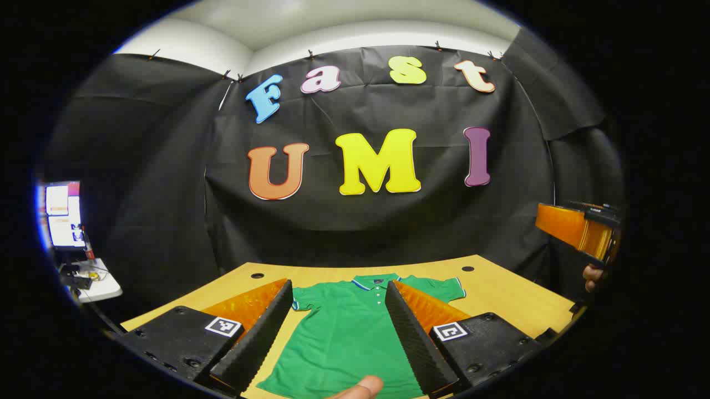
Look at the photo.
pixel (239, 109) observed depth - 27.5 in
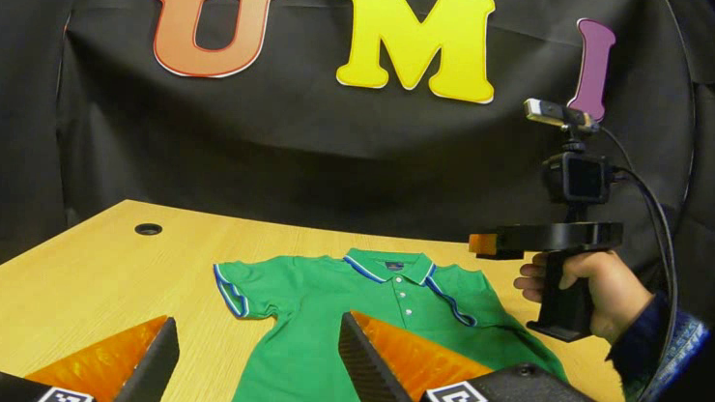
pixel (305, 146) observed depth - 23.6 in
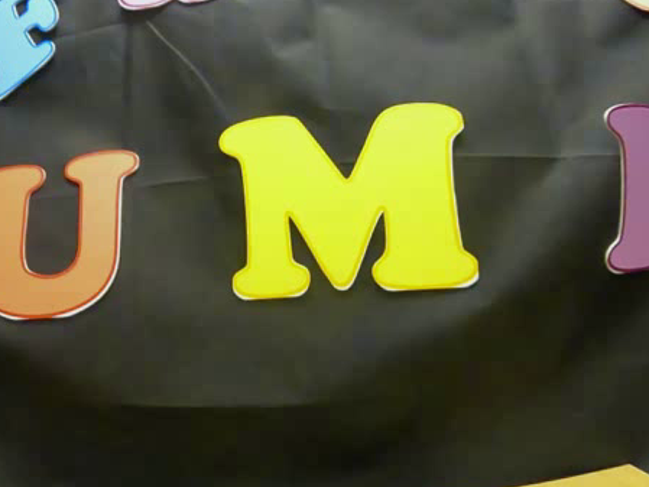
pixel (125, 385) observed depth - 20.6 in
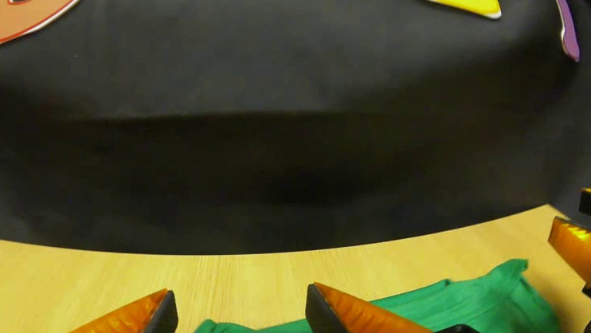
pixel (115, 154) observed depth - 7.9 in
